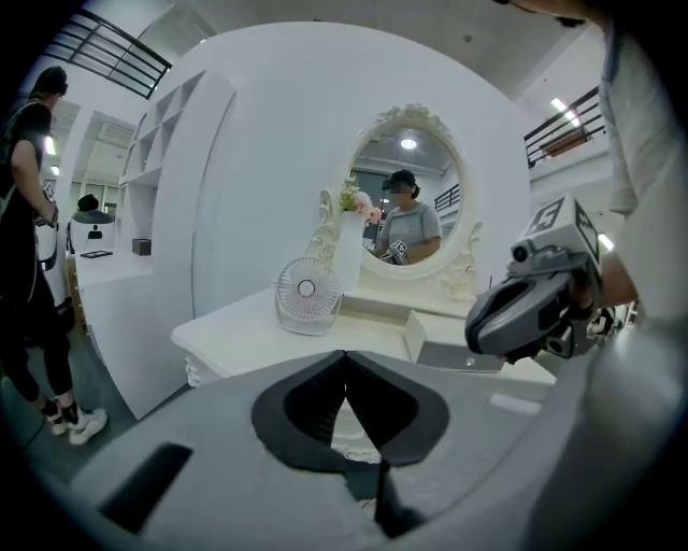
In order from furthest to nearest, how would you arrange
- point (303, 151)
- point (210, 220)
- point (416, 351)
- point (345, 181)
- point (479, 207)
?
point (210, 220) → point (303, 151) → point (479, 207) → point (345, 181) → point (416, 351)

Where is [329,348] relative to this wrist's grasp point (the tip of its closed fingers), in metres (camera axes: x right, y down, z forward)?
(-0.040, 0.115, 0.229)

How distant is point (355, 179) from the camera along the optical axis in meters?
0.421

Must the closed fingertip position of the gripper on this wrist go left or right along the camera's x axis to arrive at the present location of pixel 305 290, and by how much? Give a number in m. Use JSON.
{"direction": "left", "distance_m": 0.093}

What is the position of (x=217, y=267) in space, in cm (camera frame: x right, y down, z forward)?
(-64.0, -2.4, 70.3)

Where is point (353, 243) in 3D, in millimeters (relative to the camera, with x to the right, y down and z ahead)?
(29, -90, 505)

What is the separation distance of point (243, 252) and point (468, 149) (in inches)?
42.89

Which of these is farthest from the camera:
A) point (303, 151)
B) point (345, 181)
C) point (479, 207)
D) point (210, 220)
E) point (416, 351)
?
point (210, 220)

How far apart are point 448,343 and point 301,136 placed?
885mm

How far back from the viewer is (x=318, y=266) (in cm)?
36.5

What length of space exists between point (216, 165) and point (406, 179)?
3.101ft

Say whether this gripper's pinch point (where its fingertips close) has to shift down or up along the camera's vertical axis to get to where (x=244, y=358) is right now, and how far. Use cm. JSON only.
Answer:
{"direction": "down", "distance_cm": 10.7}

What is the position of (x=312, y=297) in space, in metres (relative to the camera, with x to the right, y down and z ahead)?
(-0.071, 0.057, 0.357)

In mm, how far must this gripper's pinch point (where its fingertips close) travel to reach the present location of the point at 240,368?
245

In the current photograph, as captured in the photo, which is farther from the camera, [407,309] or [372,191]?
[372,191]

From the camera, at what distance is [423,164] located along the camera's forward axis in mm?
537

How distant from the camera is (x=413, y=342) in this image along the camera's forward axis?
0.345 m

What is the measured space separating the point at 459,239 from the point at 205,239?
1159mm

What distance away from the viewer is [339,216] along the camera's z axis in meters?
0.509

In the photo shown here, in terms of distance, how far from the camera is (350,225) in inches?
19.28

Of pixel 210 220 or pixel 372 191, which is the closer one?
pixel 372 191

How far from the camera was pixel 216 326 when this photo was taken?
1.026ft

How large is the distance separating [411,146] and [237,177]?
0.790 m

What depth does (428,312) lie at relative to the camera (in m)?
0.438

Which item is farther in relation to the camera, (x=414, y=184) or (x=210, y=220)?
(x=210, y=220)

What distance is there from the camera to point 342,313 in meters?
0.513

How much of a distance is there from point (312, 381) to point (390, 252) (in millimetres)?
568
